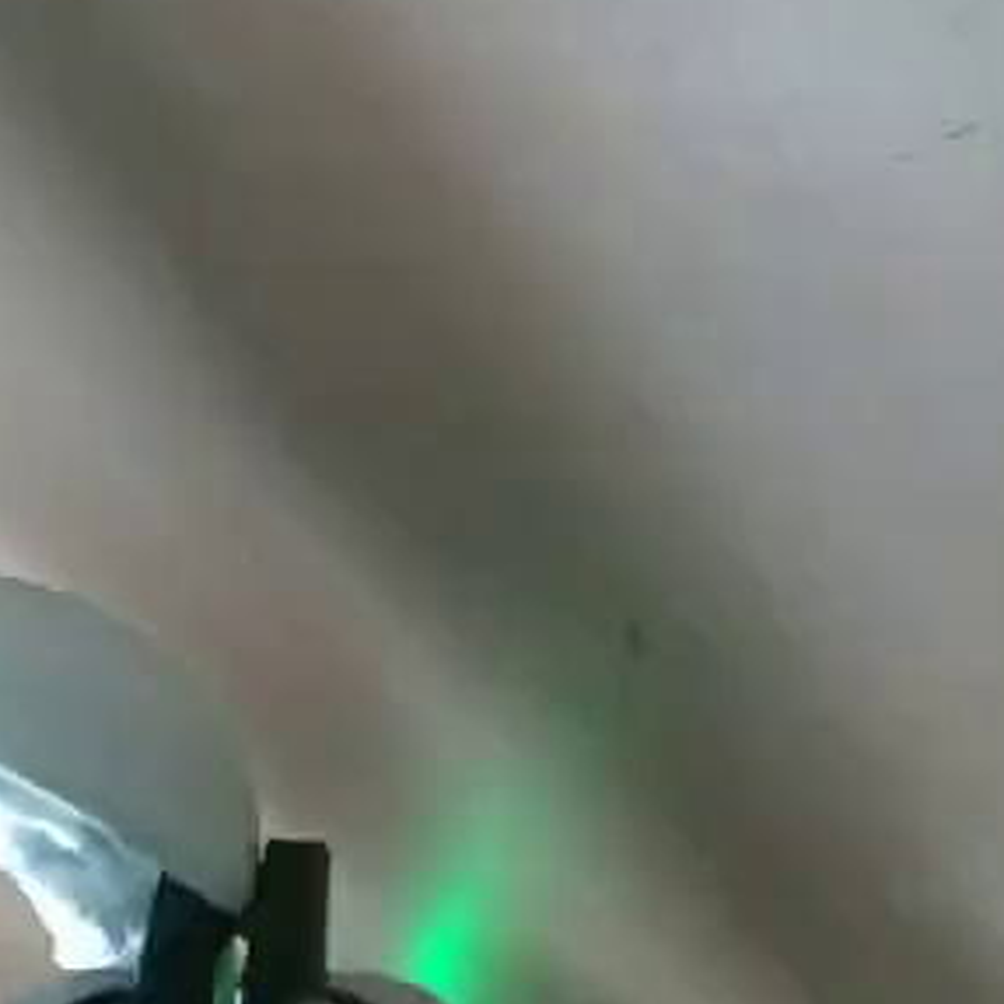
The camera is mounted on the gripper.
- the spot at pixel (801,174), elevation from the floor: 0.0 inches
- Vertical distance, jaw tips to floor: 7.8 inches
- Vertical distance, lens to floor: 10.1 inches
